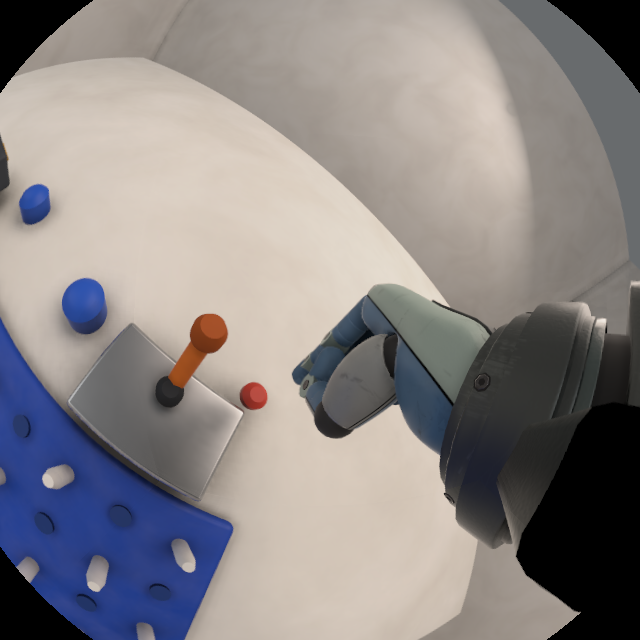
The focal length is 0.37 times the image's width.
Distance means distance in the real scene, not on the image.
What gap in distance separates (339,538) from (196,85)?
1.460 meters

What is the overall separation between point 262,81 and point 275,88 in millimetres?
136

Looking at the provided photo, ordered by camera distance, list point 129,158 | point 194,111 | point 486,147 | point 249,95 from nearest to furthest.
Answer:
point 129,158, point 194,111, point 486,147, point 249,95

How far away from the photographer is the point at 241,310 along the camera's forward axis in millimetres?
301

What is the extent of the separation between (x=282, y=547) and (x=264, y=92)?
7.201 ft

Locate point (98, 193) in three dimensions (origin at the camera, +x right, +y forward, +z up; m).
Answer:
(-0.329, 0.203, 0.188)

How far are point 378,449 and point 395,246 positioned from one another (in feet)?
2.447

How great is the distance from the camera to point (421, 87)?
0.879m

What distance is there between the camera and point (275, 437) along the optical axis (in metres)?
0.250

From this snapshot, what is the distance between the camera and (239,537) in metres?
0.162

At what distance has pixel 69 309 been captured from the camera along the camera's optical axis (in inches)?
5.02

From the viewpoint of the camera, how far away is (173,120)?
0.371 m

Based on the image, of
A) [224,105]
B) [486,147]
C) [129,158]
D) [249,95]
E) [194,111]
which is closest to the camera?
[129,158]

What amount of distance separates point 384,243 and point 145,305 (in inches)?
29.75

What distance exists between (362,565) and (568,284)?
8.343 feet

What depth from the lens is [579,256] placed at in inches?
42.70

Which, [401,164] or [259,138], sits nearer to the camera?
[259,138]

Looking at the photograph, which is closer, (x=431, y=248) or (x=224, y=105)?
(x=224, y=105)

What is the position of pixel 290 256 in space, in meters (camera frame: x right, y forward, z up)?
(-0.053, 0.416, 0.115)

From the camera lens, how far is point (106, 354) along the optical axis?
13.9 centimetres

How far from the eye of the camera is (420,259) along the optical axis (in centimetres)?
173.4

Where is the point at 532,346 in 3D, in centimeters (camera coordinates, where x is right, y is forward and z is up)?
(3.8, 3.0, -0.5)
